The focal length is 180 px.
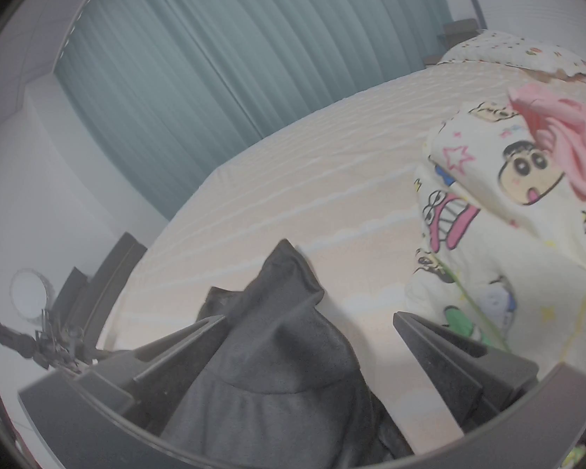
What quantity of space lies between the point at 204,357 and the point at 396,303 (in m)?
0.12

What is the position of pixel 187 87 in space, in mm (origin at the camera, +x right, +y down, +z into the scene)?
(-840, -1119, 1052)

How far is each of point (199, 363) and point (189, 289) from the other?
0.25 metres

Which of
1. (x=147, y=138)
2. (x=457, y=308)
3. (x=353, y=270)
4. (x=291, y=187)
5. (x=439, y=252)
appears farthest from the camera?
(x=147, y=138)

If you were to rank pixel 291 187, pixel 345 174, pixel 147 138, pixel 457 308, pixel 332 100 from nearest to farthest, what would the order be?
pixel 457 308 → pixel 345 174 → pixel 291 187 → pixel 332 100 → pixel 147 138

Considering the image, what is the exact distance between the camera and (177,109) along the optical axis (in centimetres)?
118.2

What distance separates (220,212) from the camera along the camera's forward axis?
1.486 feet

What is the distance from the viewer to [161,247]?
589 millimetres

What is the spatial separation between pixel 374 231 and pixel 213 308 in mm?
187

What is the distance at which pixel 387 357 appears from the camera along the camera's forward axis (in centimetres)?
9.7

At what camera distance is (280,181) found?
38.1 centimetres

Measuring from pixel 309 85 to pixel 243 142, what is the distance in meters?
0.68

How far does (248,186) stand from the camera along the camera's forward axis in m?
0.47

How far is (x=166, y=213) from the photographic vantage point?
6.805 ft

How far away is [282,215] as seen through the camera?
0.918 ft

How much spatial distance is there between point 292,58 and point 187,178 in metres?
1.46

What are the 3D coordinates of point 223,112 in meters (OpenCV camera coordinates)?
(-0.545, -0.927, 1.189)

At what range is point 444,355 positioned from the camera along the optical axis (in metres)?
0.04

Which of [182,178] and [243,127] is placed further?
[182,178]

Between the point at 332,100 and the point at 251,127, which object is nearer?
the point at 332,100

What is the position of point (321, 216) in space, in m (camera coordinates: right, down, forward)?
(0.036, -0.023, 0.231)

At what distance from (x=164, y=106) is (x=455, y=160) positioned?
1.91m

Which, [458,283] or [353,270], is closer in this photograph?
[458,283]
